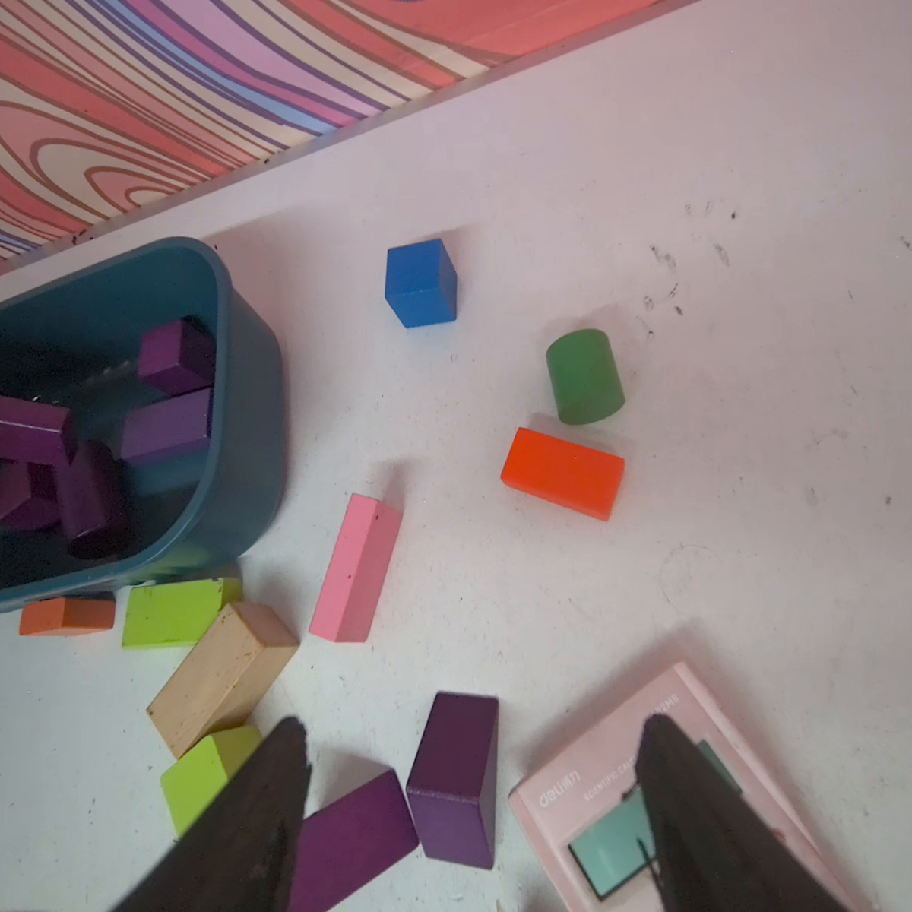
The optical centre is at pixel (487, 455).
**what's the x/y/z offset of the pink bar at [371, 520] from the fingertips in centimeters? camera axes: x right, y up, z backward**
(-4.6, 2.3, -13.8)

